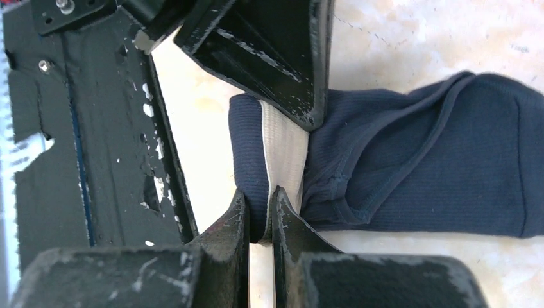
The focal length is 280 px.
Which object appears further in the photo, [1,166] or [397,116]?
[1,166]

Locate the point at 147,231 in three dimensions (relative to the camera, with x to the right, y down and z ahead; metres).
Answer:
(-0.082, 0.050, 0.182)

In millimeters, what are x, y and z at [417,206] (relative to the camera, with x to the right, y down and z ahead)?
(78, 27, 148)

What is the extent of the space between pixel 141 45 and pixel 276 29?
0.178 ft

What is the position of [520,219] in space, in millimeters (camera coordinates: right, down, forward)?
(126, 32, 139)

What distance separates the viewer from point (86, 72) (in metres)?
0.220

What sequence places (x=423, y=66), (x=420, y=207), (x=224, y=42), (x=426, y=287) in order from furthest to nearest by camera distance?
1. (x=423, y=66)
2. (x=420, y=207)
3. (x=224, y=42)
4. (x=426, y=287)

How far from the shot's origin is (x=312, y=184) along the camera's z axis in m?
0.156

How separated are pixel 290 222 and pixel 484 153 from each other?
120 millimetres

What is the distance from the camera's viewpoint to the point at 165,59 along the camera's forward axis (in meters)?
0.214

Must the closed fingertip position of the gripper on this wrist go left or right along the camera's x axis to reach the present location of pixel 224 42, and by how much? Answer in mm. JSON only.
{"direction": "left", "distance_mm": 18}

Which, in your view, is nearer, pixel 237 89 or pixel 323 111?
pixel 323 111

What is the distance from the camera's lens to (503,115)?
14.4 centimetres

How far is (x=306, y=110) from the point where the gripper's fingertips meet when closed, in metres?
0.050

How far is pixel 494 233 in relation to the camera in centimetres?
14.3

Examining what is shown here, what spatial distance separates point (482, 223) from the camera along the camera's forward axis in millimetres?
144

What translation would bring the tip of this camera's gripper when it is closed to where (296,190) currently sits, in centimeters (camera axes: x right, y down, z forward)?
(1.7, -0.2, 0.3)

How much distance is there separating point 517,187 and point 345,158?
0.088 metres

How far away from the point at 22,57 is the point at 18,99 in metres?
0.038

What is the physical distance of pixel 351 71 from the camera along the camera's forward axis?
0.610 feet

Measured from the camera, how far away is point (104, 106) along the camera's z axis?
0.210 metres

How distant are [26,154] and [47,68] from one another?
7.2 cm

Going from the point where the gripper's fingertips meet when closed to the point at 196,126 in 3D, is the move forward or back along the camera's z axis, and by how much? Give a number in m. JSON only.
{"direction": "forward", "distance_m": 0.048}

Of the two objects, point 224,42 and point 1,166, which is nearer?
point 224,42

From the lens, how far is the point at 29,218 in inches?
7.65

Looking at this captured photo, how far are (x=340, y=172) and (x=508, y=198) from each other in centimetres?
8.6

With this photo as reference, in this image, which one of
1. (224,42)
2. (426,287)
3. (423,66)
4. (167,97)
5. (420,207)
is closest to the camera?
(426,287)
